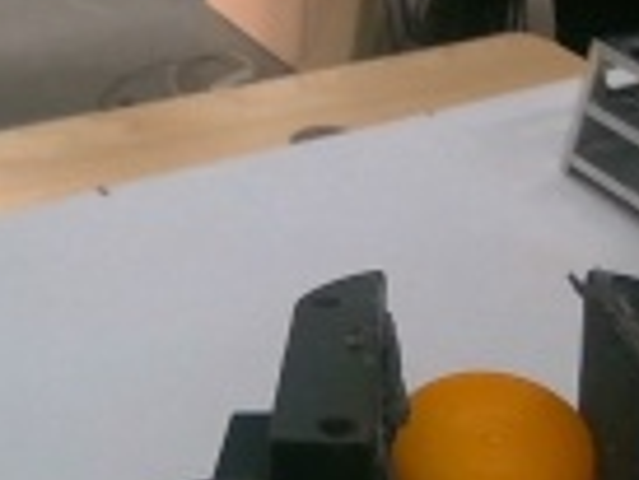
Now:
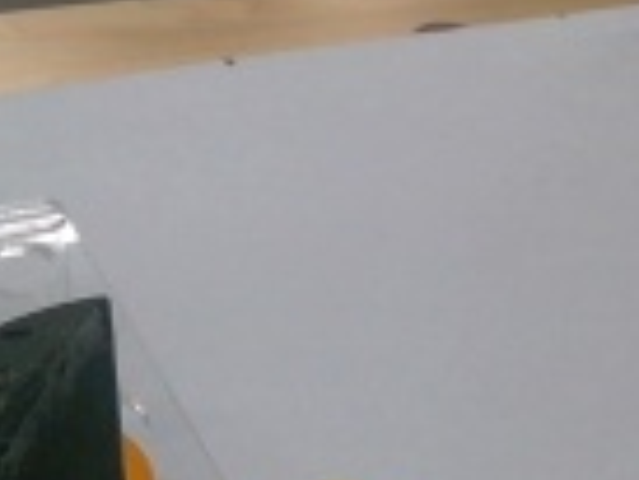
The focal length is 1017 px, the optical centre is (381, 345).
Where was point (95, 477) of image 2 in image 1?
on the gripper
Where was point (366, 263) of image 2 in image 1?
[238, 385]
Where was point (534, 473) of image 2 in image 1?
out of view
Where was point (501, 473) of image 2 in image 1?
out of view
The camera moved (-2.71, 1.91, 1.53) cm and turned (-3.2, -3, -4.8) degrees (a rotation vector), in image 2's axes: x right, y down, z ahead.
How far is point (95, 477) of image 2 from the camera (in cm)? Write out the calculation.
Match in image 1: it moves with the camera, so can't triangulate
Estimated depth ≈ 8.8 cm
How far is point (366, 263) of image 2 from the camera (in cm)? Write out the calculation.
Match in image 1: (238, 385)
Lens distortion: small
With the camera's turn undone = (238, 385) rotated by (3.2, 3, 4.8) degrees = (291, 318)
Shift in x = 291 - 366 = -75 px
Pixels from centre = 291 - 381 = -90 px
Depth = (focal length * move right - pixels from centre * move ahead) / shift = (1017 * (-2.71) - (-90) * 1.53) / (-75) = (-2756.07 - (-137.7)) / (-75) = -2618.37 / (-75) = 34.9 cm
